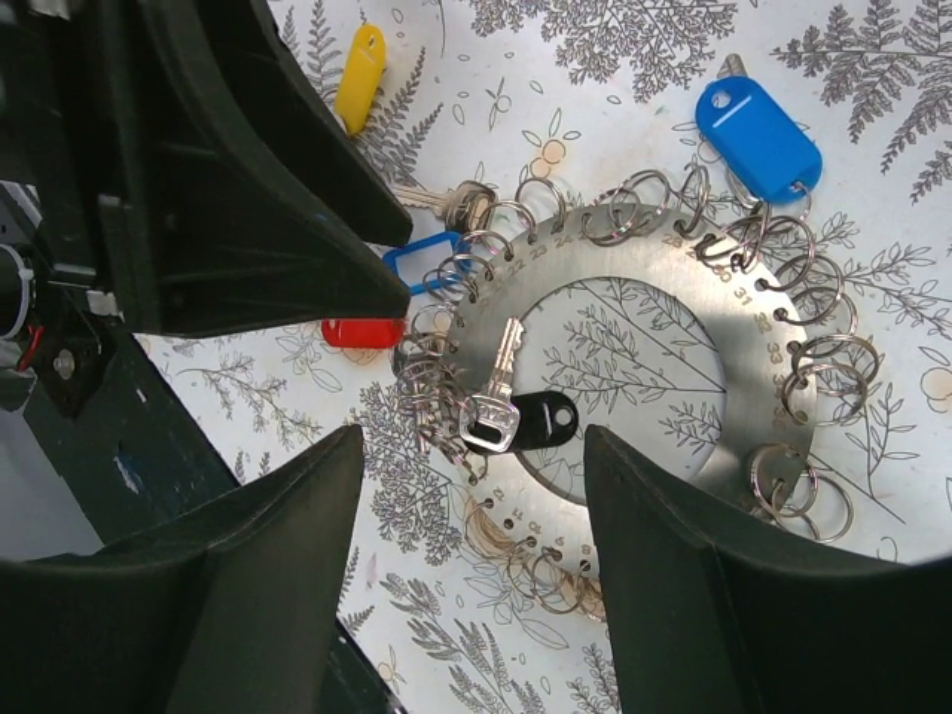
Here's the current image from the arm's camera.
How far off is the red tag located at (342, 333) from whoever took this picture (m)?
About 0.272m
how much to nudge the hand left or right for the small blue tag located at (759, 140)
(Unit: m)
0.093m right
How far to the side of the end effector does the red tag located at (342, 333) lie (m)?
0.061m left
